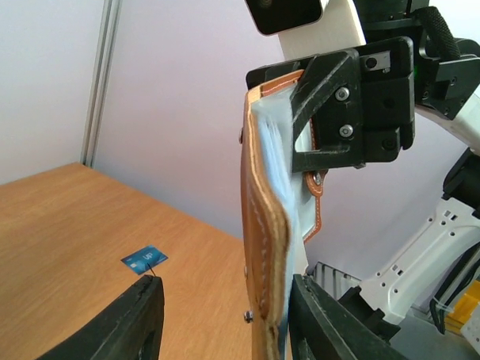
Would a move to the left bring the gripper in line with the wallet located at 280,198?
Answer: Nope
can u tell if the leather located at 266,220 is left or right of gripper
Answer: right
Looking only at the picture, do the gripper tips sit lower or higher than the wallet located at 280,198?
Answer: Lower
